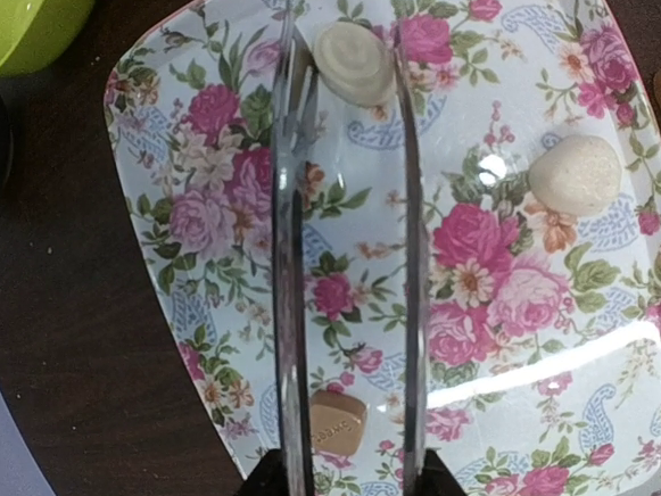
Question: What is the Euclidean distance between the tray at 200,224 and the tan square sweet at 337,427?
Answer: 105 mm

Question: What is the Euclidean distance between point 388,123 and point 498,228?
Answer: 57 mm

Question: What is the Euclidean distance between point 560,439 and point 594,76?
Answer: 155 mm

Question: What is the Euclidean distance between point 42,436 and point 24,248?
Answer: 164 mm

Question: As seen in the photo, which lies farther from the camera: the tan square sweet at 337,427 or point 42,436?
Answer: point 42,436

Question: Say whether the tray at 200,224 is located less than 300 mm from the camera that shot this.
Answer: yes

